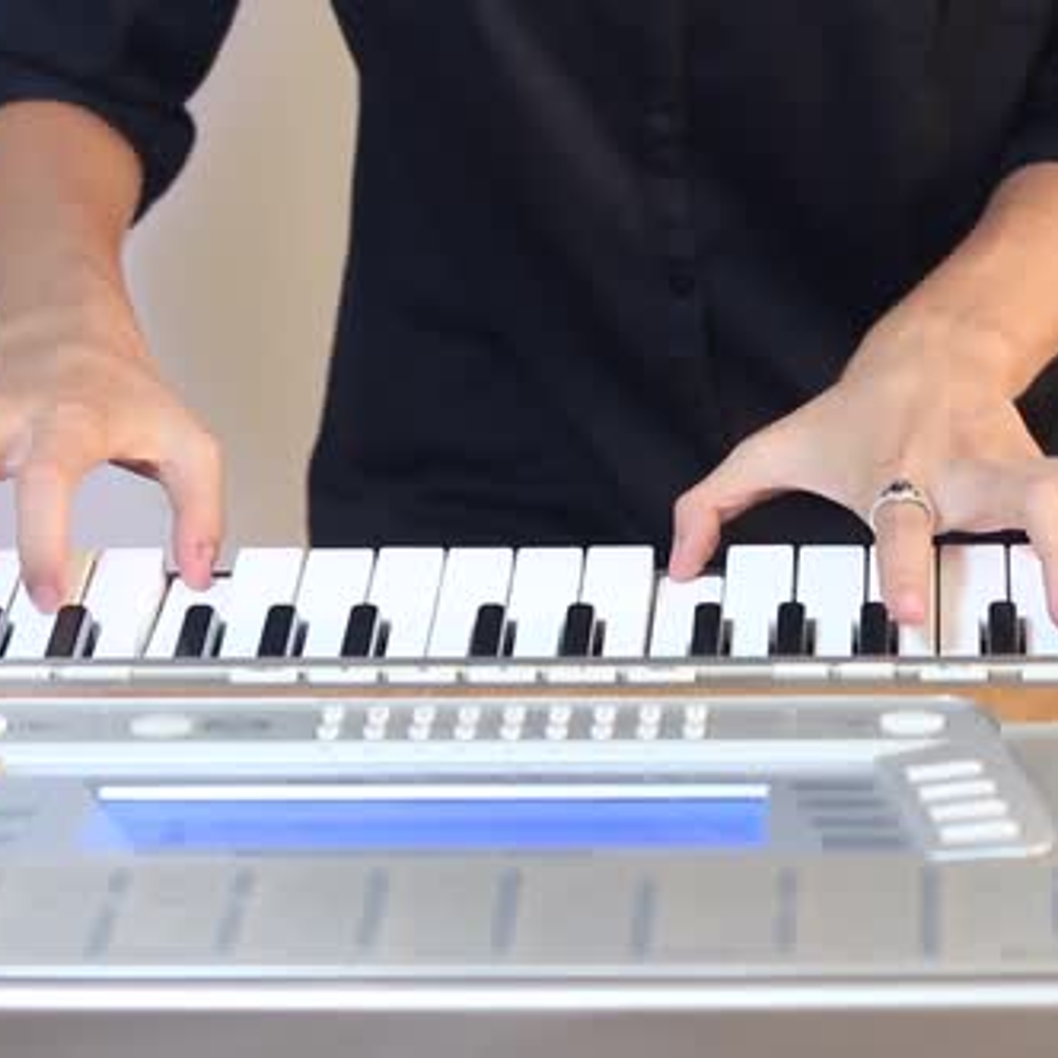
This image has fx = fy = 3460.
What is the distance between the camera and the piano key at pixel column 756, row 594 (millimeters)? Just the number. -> 1171
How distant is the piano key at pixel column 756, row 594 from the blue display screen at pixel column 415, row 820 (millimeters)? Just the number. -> 170
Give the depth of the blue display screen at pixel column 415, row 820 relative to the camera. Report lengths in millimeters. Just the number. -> 1051
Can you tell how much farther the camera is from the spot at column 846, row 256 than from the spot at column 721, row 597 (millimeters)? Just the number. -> 394
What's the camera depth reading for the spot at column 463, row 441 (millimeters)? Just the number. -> 1583
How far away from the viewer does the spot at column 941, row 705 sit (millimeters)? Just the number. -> 1102
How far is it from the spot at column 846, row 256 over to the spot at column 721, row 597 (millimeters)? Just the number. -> 422
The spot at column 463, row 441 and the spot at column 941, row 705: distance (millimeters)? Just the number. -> 532
